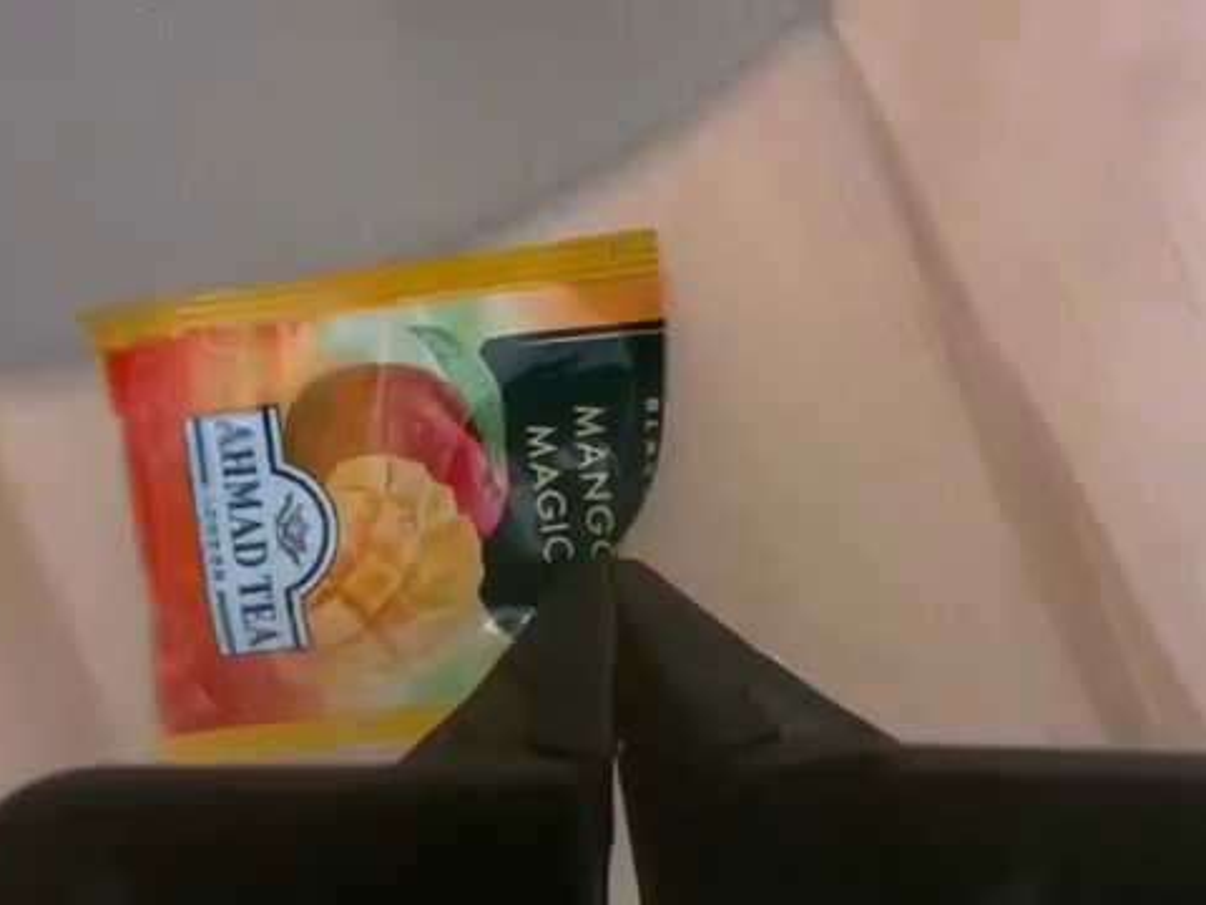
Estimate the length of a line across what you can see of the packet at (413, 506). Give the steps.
True size ~ 7.0 cm
Opposite edges: (143, 547), (654, 470)
Size in pixels = sqrt((654 - 143)**2 + (547 - 470)**2) = 517 px
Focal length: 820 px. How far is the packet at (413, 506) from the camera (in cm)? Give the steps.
Depth = focal length * true size / size in pixels = 820 * 7.0 / 517 = 11.1 cm
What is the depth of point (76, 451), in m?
0.121
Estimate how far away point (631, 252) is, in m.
0.107
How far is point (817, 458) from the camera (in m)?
0.111
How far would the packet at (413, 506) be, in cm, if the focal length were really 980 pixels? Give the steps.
Depth = focal length * true size / size in pixels = 980 * 7.0 / 517 = 13.3 cm
